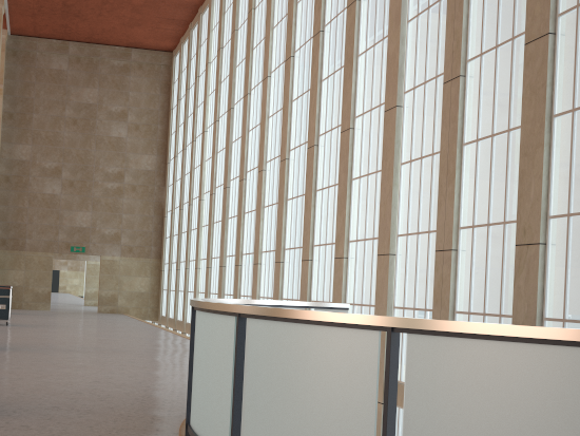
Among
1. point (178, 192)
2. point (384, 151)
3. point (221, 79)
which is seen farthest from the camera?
point (178, 192)

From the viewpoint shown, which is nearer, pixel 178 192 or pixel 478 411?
pixel 478 411

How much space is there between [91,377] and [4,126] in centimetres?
4345

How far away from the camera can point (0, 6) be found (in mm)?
51628

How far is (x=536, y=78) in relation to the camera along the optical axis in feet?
53.1

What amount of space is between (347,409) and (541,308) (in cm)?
865

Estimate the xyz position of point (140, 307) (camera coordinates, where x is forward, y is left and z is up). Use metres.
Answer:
(60.31, 9.74, -5.85)

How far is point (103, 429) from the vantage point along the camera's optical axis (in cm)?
1207

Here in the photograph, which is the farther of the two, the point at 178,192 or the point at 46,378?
the point at 178,192

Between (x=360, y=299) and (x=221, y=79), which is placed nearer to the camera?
(x=360, y=299)

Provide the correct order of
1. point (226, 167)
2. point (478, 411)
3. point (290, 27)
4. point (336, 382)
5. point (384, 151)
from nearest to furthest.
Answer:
1. point (478, 411)
2. point (336, 382)
3. point (384, 151)
4. point (290, 27)
5. point (226, 167)

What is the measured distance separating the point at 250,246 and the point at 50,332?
8369mm

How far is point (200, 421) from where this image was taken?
1056 cm

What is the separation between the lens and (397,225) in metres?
22.1

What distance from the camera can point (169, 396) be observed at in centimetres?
1613

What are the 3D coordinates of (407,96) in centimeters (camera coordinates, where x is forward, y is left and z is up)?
(2209, -273, 281)

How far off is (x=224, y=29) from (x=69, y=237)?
20.7 metres

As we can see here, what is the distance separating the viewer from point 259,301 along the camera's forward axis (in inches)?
645

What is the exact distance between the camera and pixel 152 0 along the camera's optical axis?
51.0 metres

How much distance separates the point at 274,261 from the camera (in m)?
32.9

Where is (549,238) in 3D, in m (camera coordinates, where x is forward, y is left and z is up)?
(15.61, -4.28, -0.34)

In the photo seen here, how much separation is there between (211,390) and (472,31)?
37.4 ft

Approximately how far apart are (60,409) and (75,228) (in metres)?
47.0
